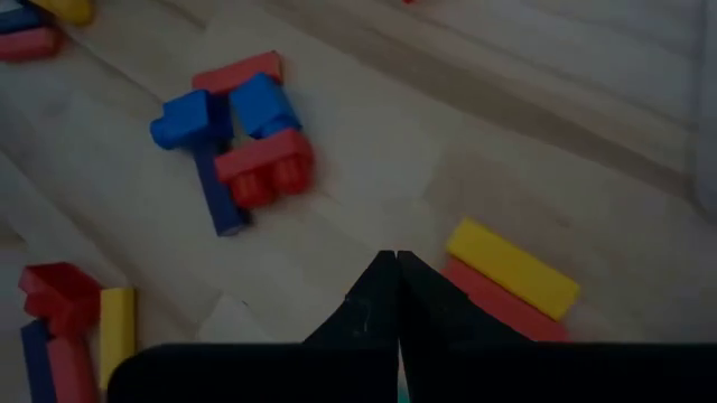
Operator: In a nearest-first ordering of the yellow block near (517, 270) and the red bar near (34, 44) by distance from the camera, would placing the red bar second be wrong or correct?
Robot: correct
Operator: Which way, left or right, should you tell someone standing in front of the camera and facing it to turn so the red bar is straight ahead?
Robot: right
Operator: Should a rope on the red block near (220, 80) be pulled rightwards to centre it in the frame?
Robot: yes
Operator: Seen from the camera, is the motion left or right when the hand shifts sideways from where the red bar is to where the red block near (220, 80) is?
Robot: right
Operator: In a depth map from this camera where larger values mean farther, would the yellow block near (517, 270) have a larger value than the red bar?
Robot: no
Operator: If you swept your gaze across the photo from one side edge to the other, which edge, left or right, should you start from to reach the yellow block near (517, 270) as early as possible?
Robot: right
